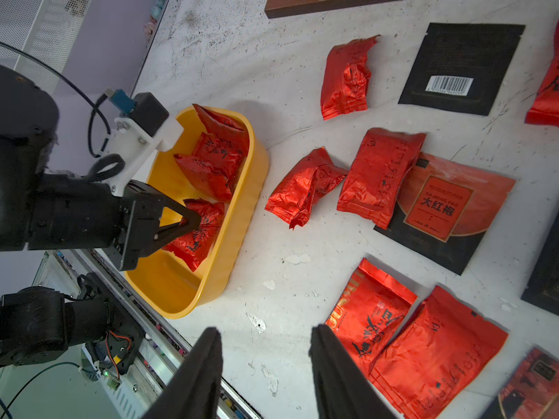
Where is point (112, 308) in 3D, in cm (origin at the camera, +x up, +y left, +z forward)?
(-16.0, 29.1, 39.3)

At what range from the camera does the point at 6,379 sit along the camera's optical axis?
521mm

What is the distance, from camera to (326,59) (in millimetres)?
316

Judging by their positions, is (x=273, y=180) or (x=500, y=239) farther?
(x=273, y=180)

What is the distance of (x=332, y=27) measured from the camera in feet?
1.054

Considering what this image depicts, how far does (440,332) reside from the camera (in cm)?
20.6

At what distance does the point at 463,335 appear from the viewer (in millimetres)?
202

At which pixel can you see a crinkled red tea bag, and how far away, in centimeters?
[203, 232], 30.6 centimeters

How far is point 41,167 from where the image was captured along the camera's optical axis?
0.436 feet

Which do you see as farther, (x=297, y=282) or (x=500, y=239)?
(x=297, y=282)

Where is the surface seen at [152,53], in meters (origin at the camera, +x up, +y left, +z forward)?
(0.333, 0.290, 0.510)

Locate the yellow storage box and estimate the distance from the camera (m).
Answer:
(168,290), 0.320 m

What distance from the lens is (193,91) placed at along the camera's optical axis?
1.389 ft

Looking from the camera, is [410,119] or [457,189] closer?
[457,189]

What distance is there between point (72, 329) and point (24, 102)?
0.363m

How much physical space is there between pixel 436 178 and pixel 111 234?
30.7 cm

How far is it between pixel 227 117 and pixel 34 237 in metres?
0.211

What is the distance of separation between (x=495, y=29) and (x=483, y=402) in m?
0.314

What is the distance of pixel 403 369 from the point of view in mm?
217
